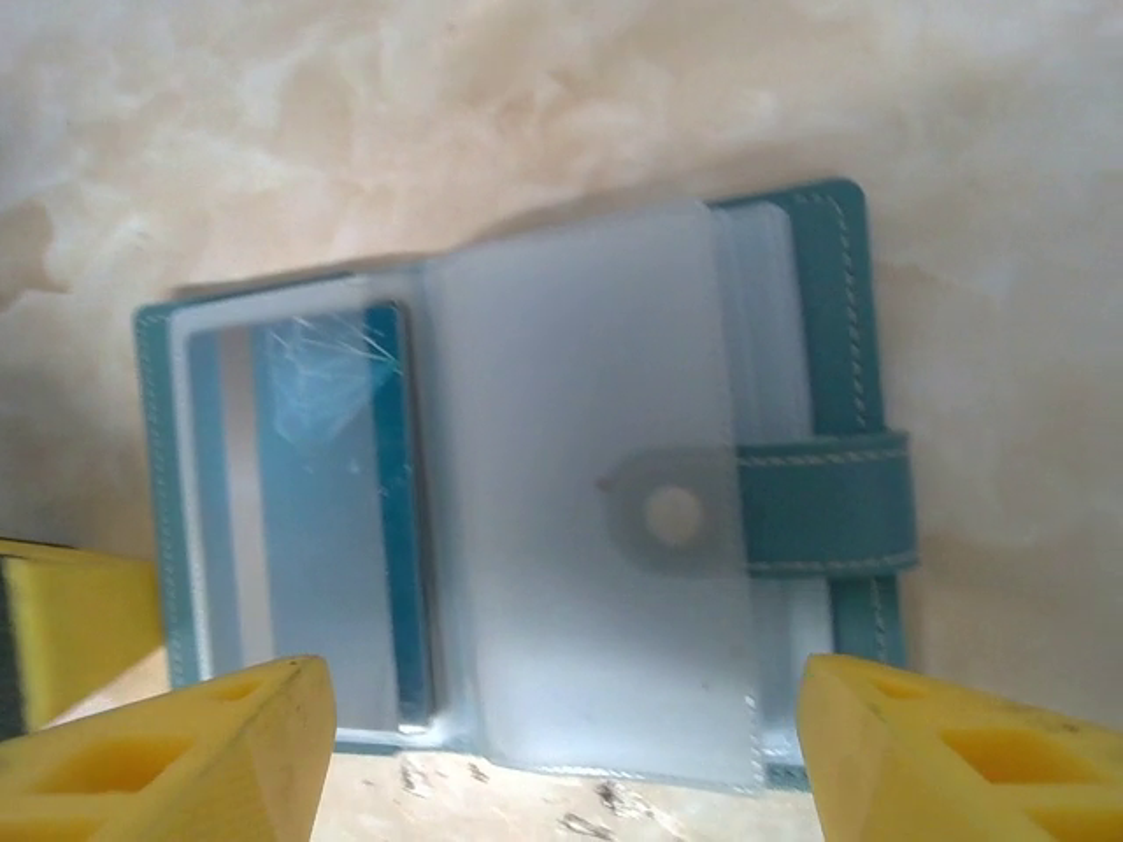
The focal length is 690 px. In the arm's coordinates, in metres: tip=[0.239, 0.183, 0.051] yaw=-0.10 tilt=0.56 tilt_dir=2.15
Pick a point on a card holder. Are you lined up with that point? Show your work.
Card holder: at (513, 478)
Where the gripper would land: (620, 632)
Gap right in the picture ≈ -0.021 m
Gap up in the picture ≈ 0.026 m
Picture right, in the arm's axes = (cos(yaw), sin(yaw)) = (cos(-0.10), sin(-0.10)) = (0.995, -0.100)
Picture up, in the arm's axes = (-sin(yaw), cos(yaw)) = (0.100, 0.995)
Move = gap right * picture right + gap up * picture up = -0.021 * (0.995, -0.100) + 0.026 * (0.100, 0.995) = (-0.018, 0.028) m
Target = tip + move = (0.239, 0.183) + (-0.018, 0.028) = (0.221, 0.211) m
Distance to move = sqrt((-0.018)^2 + 0.028^2) = 0.033 m
Lined up (within 0.02 m)? 0.033 >= 0.02, so no
